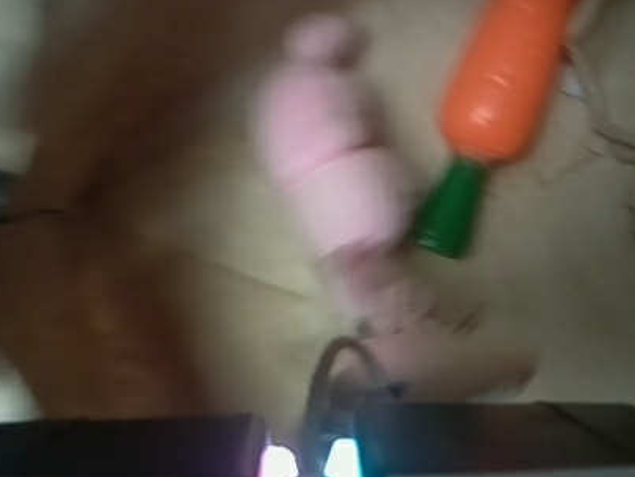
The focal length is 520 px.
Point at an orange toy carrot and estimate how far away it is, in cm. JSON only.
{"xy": [505, 74], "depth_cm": 14.8}
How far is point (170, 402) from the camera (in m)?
0.21
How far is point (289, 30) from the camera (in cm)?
17.9
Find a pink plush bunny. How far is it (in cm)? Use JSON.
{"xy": [344, 187], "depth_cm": 16.6}
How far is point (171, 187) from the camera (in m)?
0.20
